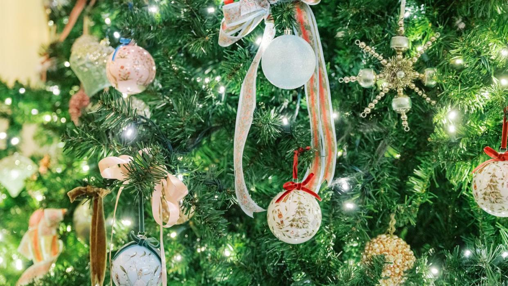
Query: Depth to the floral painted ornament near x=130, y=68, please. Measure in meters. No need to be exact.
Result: 1.03
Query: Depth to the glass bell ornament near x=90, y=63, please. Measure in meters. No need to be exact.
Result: 1.18
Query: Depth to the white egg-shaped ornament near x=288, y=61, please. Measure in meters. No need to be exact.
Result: 0.90
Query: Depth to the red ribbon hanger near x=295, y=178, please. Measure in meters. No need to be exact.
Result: 0.96
